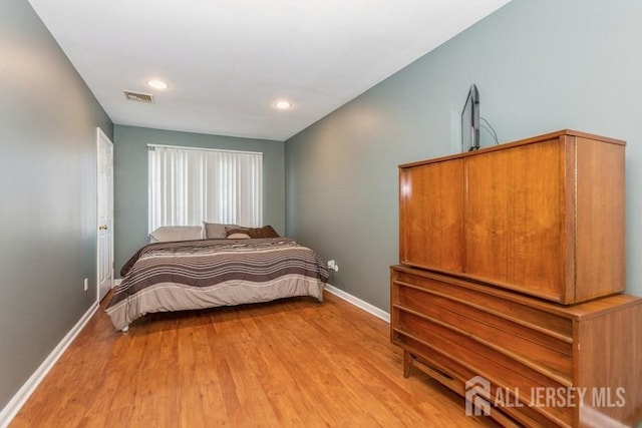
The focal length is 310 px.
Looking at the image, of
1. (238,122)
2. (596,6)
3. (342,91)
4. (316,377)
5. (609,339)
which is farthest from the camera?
(238,122)

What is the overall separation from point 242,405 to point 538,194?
1924mm

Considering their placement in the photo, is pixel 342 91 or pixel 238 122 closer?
pixel 342 91

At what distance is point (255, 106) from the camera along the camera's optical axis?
13.0 feet

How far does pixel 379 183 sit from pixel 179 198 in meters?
3.47

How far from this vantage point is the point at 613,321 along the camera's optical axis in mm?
1286

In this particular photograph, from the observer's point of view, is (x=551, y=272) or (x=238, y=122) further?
(x=238, y=122)

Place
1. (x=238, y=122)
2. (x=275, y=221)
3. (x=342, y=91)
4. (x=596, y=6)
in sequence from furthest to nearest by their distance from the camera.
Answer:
(x=275, y=221) → (x=238, y=122) → (x=342, y=91) → (x=596, y=6)

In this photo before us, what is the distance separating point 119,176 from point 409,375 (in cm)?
483

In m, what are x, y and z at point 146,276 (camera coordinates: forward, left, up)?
(3.04, 1.68, -0.60)

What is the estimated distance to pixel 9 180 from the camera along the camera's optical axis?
174 cm

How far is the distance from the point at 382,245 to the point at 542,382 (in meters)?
1.97

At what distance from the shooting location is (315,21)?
2191 mm

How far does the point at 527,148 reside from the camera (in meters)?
1.40

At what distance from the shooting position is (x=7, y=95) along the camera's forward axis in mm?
1715

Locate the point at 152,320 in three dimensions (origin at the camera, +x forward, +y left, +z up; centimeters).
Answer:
(329, 176, -111)

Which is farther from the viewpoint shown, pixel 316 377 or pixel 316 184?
pixel 316 184

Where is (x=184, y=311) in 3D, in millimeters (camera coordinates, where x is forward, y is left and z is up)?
(3602, 1569, -1115)

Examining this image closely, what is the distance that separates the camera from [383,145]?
3234 mm

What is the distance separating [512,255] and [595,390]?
59 cm

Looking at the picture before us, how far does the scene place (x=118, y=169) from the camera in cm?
479

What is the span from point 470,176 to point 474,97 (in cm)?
57

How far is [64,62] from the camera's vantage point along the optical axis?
2600 millimetres
